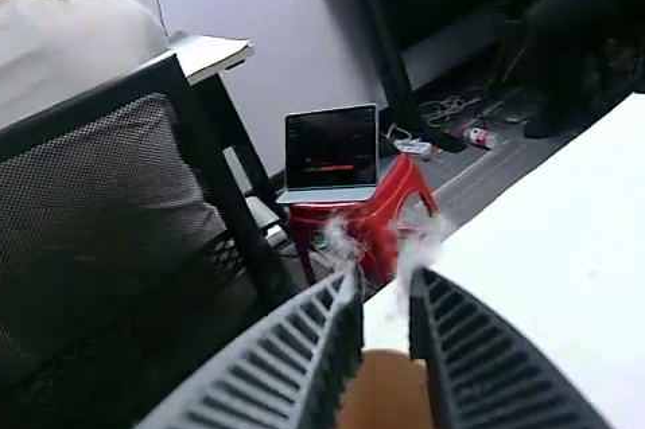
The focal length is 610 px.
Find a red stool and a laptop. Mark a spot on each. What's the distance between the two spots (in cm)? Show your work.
Red stool: pixel (372, 218), depth ≈ 133.5 cm
Laptop: pixel (333, 144), depth ≈ 140.3 cm
Offset across the image ≈ 19.0 cm
Depth offset = 140.3 - 133.5 = 6.8 cm
Straight-line distance = sqrt(offset across the image^2 + depth offset^2) = sqrt(19.0^2 + 6.8^2) = 20.2 cm
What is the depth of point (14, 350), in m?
0.70
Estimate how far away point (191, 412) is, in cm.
8.8
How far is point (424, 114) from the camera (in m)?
2.65
